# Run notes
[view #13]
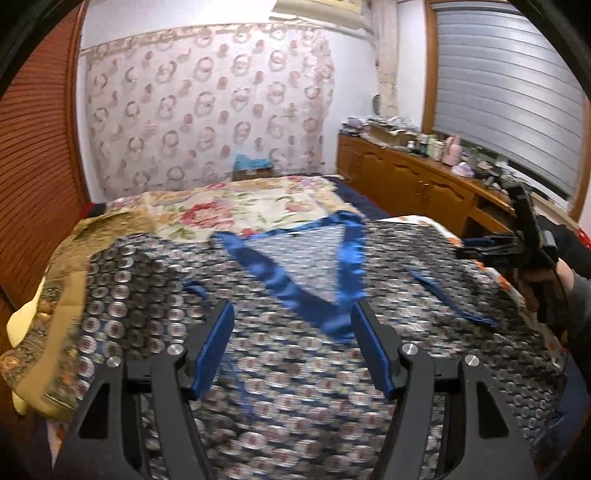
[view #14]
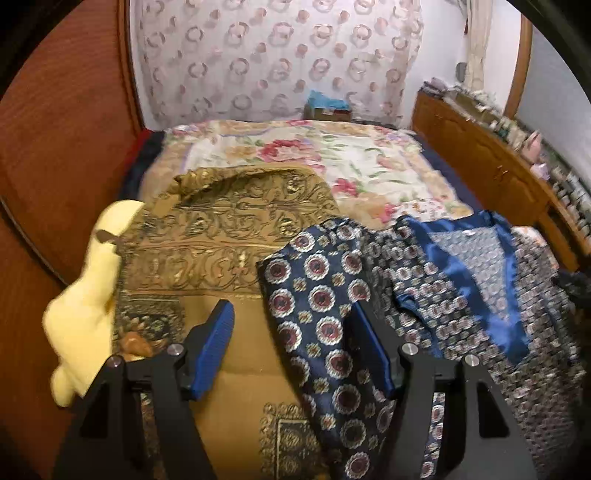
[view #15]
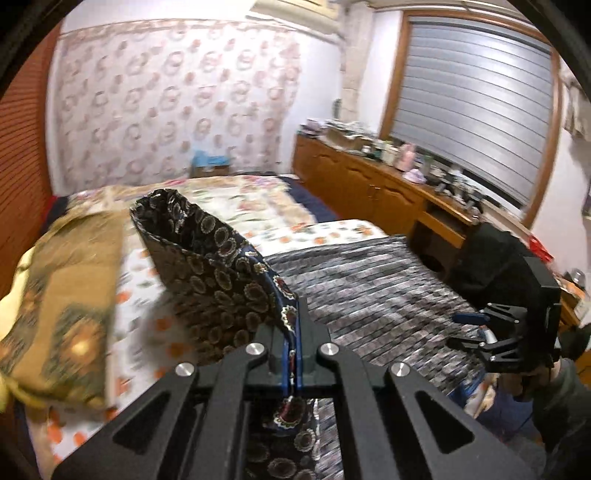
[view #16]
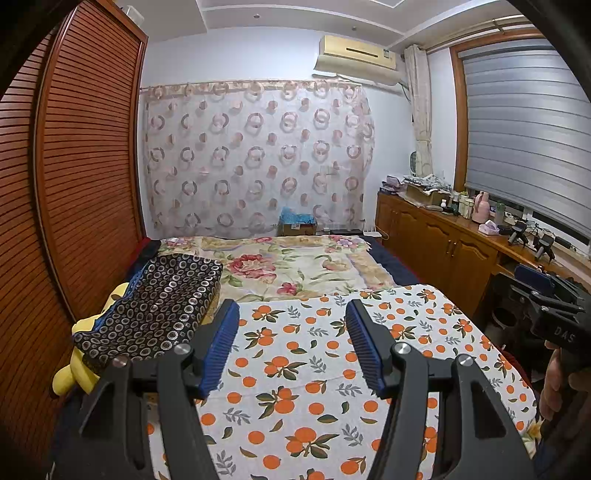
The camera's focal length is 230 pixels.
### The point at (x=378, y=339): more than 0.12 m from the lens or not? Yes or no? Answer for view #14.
No.

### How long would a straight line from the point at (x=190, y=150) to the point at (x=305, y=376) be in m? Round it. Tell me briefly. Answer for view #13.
Approximately 1.95 m.

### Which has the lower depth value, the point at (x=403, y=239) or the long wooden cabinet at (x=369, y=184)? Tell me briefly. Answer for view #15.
The point at (x=403, y=239).

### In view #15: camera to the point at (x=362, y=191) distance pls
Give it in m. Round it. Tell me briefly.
Somewhere near 1.60 m.

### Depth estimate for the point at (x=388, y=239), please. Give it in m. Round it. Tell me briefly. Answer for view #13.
Close to 0.34 m.

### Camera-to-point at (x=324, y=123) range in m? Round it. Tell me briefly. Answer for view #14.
Close to 1.09 m.

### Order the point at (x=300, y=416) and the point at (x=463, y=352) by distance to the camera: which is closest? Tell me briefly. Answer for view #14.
The point at (x=300, y=416) is in front.

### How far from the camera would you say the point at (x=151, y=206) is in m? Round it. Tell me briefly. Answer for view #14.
Looks like 0.17 m.

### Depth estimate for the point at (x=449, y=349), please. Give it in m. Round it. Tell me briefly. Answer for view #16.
I'd say 0.33 m.

